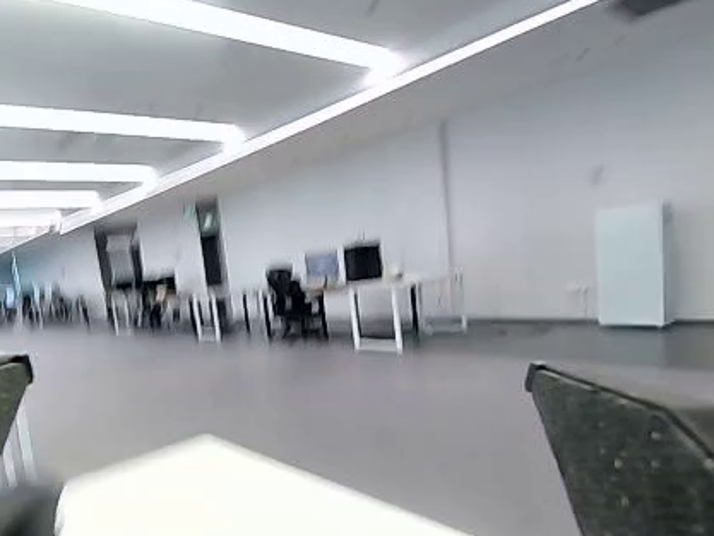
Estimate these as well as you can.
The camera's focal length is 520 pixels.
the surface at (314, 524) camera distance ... 59.4 centimetres
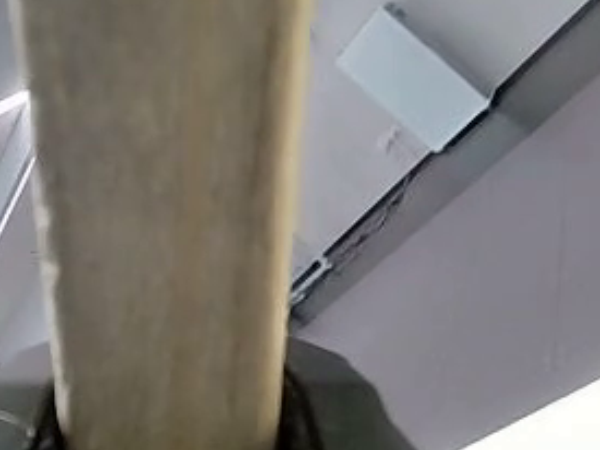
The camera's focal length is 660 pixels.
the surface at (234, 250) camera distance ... 6.1 centimetres
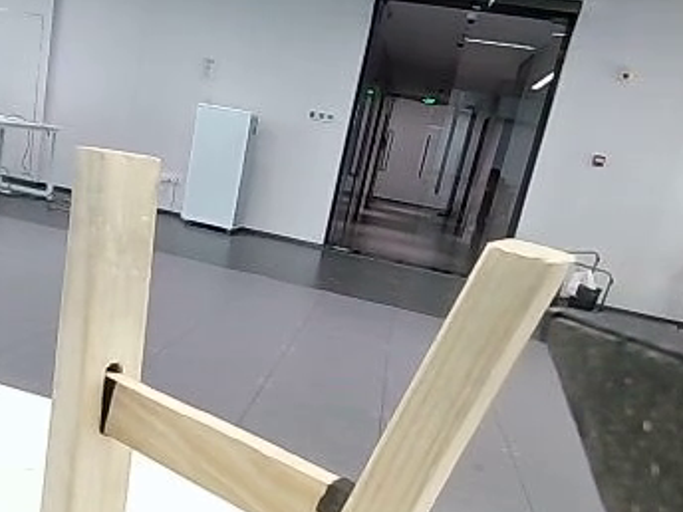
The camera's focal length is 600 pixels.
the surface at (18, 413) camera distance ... 43.8 centimetres
